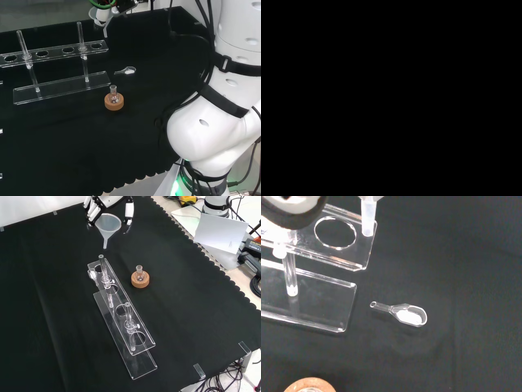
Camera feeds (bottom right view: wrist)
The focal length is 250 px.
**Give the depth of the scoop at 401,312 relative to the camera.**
about 45.5 centimetres

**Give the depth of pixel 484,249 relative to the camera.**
about 60.9 centimetres

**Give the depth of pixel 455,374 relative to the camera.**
about 43.6 centimetres

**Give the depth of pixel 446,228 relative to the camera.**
about 60.6 centimetres

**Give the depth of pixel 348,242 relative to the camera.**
about 50.4 centimetres

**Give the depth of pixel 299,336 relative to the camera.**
about 39.2 centimetres

